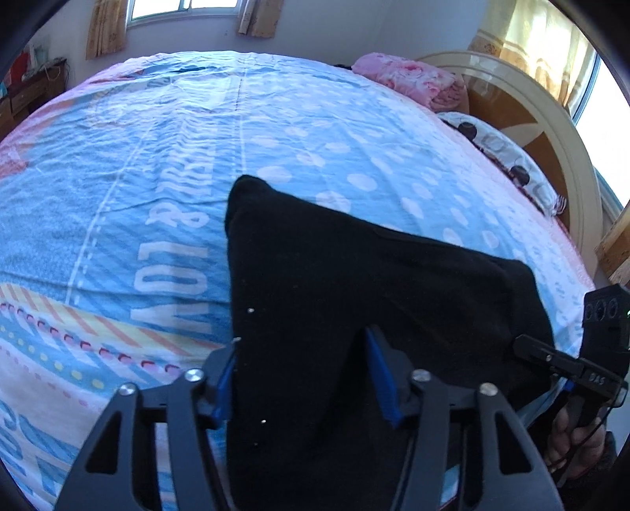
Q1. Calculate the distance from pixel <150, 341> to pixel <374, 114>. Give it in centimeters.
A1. 53 cm or so.

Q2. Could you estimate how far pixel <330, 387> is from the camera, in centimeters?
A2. 10 cm.

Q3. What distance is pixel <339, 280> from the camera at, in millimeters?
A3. It's about 125 mm away.

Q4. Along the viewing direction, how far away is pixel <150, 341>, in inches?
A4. Roughly 4 in from the viewpoint.

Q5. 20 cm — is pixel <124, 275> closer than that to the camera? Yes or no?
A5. Yes

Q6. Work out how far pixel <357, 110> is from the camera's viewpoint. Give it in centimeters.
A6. Depth: 40 cm.

